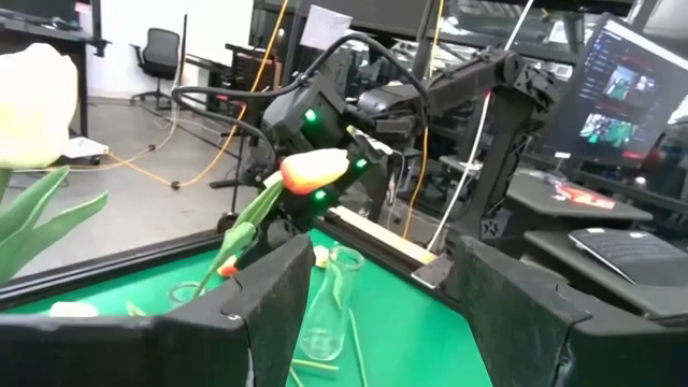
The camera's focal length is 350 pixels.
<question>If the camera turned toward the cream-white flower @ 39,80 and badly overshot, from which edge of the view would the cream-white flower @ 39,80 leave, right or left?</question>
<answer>right</answer>
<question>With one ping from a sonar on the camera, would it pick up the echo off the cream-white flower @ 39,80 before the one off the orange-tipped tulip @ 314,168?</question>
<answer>yes</answer>
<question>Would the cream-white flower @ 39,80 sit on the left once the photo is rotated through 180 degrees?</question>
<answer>no</answer>
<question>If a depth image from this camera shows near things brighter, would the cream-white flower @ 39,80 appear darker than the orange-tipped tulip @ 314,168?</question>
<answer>no</answer>
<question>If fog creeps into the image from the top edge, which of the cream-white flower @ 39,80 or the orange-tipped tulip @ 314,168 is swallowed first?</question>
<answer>the cream-white flower</answer>
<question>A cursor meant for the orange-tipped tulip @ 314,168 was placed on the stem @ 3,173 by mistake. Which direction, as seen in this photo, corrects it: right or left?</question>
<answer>right</answer>
